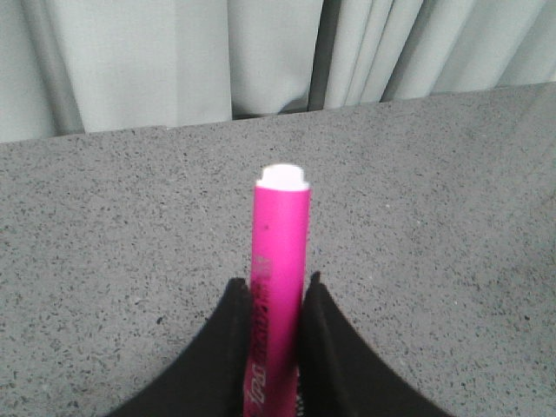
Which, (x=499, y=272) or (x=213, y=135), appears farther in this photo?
(x=213, y=135)

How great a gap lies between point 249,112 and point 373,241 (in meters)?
0.20

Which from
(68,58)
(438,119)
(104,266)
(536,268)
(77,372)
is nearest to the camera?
(77,372)

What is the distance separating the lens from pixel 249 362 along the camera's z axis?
0.10m

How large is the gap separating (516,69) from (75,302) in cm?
58.5

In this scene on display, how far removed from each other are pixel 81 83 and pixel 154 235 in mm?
129

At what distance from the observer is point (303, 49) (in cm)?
41.4

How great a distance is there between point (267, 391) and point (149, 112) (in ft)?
0.93

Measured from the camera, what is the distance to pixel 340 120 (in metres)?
0.42

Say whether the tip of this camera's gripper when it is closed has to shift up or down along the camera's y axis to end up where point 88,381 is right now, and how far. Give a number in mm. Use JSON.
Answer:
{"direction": "down", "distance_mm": 61}

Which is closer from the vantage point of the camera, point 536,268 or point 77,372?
point 77,372

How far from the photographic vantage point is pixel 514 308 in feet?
0.97

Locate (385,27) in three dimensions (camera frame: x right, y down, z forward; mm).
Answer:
(108, -166, 436)

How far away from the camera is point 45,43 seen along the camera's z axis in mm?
302

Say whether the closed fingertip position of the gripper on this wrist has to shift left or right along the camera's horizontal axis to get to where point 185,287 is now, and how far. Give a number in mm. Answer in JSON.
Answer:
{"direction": "left", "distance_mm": 56}

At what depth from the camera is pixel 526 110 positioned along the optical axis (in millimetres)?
516

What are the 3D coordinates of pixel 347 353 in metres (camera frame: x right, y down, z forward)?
(0.013, 0.030, 0.080)

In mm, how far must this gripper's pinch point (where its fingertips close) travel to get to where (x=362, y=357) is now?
41

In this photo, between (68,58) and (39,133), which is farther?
(39,133)

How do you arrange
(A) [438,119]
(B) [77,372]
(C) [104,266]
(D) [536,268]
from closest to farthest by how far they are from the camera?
(B) [77,372], (C) [104,266], (D) [536,268], (A) [438,119]

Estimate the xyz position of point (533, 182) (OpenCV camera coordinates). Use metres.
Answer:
(0.242, -0.009, 0.409)

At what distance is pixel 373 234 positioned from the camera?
0.32 meters

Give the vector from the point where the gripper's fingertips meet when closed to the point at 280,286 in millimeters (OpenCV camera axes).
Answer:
(1, -11, -18)

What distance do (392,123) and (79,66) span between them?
28.9 cm

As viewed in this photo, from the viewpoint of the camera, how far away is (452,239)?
0.33m

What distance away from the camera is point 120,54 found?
304 mm

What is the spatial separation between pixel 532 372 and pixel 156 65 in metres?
0.32
